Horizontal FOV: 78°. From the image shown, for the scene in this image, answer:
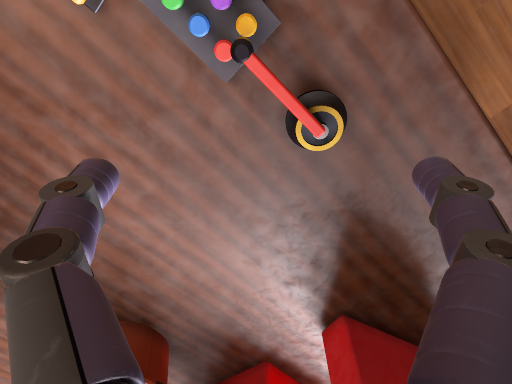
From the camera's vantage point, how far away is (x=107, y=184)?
12.5cm

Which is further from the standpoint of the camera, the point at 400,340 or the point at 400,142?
the point at 400,340

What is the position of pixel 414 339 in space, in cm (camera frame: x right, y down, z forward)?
(41.3, 38.4, 83.0)

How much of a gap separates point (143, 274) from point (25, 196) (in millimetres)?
277

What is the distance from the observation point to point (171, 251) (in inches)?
26.46

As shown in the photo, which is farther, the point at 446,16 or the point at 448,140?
the point at 446,16

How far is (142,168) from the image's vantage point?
1.859 feet

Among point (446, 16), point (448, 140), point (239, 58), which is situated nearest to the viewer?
point (239, 58)

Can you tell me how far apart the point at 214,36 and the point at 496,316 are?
0.461 m

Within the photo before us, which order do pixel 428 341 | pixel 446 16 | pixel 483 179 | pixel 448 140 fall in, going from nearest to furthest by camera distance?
pixel 428 341 < pixel 448 140 < pixel 483 179 < pixel 446 16

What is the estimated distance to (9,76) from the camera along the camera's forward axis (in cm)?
48.4

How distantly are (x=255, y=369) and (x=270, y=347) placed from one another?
0.091 m

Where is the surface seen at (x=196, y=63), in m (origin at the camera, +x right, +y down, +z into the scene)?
(-0.088, -0.190, 0.472)

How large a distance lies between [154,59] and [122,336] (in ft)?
1.561

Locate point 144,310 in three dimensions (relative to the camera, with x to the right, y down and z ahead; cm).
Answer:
(-27.2, 28.9, 77.6)

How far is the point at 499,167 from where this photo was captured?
55.9cm

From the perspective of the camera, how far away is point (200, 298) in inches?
29.56

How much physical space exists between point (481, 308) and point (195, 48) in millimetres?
466

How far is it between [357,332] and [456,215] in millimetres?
743

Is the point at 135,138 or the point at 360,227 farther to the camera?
the point at 360,227

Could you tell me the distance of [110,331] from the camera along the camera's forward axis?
2.59 inches

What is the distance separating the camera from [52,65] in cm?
47.5

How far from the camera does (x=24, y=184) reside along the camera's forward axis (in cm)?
58.6
